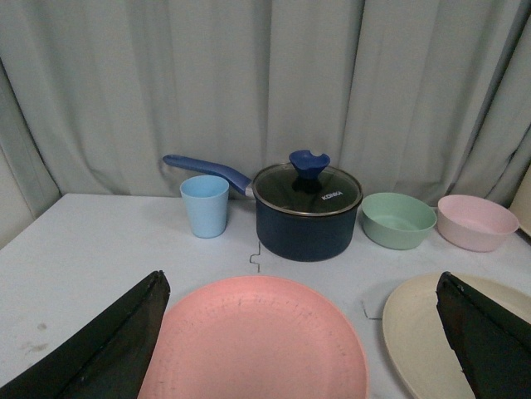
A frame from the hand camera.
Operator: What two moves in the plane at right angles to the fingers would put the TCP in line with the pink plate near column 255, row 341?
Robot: Shift it 0.019 m left and 0.254 m down.
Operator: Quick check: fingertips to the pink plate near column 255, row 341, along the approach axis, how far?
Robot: Looks like 0.171 m.
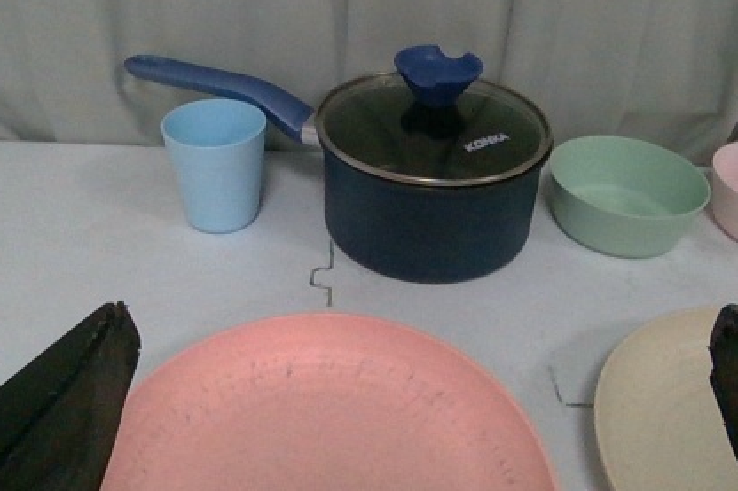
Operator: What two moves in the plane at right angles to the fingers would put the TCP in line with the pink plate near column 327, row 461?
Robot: Shift it 0.017 m left and 0.254 m down.
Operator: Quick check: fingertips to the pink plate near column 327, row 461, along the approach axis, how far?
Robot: Looks like 0.166 m.
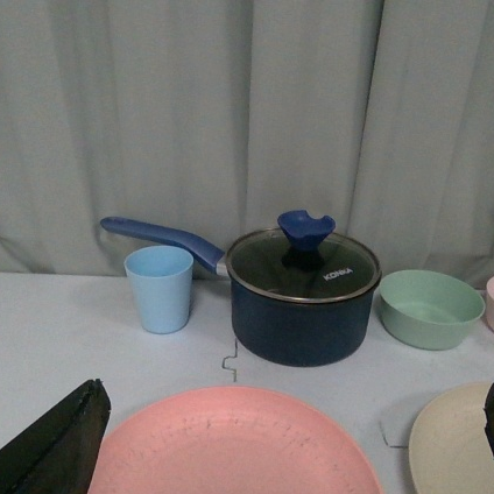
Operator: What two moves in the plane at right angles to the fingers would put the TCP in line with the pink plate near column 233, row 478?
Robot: Shift it 0.017 m left and 0.254 m down.
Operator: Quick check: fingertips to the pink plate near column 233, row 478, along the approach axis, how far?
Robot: Looks like 0.171 m.
